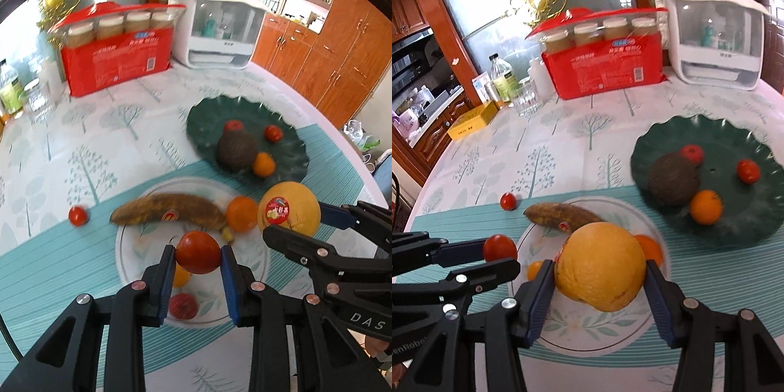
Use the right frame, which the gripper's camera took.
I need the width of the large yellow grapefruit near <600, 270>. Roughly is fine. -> It measures about 48 millimeters.
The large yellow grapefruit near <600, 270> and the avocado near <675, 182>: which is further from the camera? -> The avocado, it's more distant.
